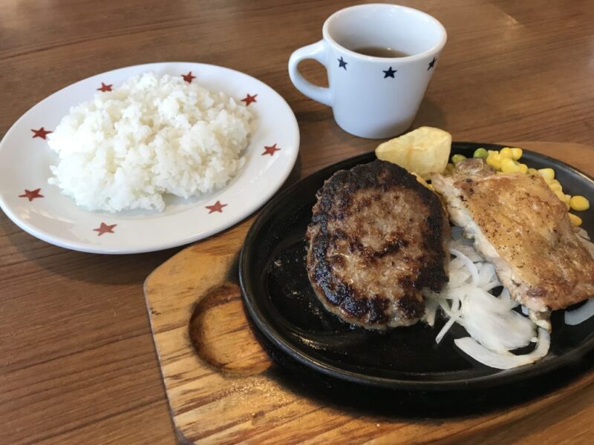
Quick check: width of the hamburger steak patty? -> about 102 mm
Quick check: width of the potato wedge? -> about 33 mm
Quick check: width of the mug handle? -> about 31 mm
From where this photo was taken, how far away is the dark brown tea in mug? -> about 556 mm
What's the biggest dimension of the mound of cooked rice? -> about 146 mm
